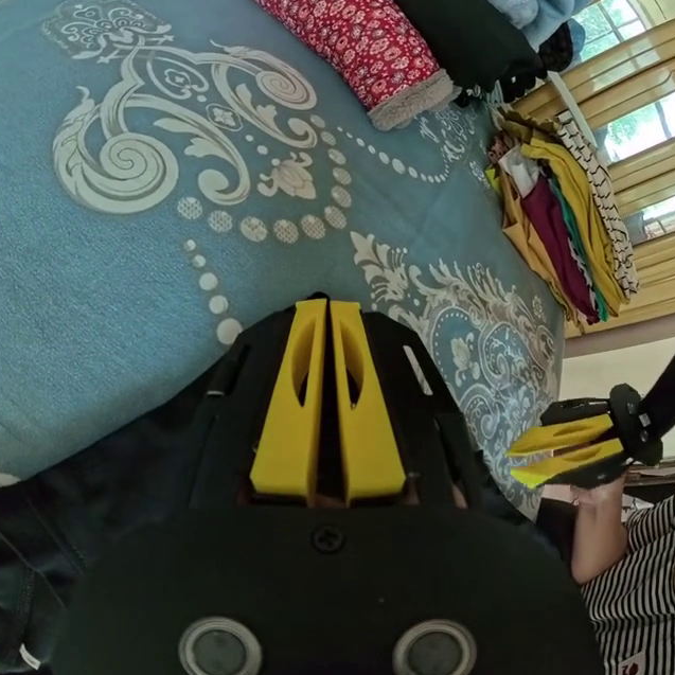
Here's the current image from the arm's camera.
- Answer this for the image: the spot at 162,393 closer to the camera than the spot at 283,206? Yes or no?
= yes
- Estimate, in the real 3D scene, the distance from the spot at 142,98 to the spot at 242,82. In cm, please. No need to be exact.
= 9
- For this image, determine the depth of the spot at 471,368. In cm, please. No need to be exact.
= 30
- Could you estimate how far the spot at 338,263 is from the camera in cm? No need to be exact.
= 22
- The spot at 143,347 and the spot at 242,82: which one is nearer to the camera?
= spot at 143,347
- how far is it the spot at 162,393 to the spot at 471,368
In cm, please. No need to be exact.
= 28
- For this image, determine the depth of the spot at 142,98. In cm, please. No need to be exact.
= 14
- What is the direct line distance between the spot at 283,206 and the spot at 143,347 in cm? No need to be exact.
= 13
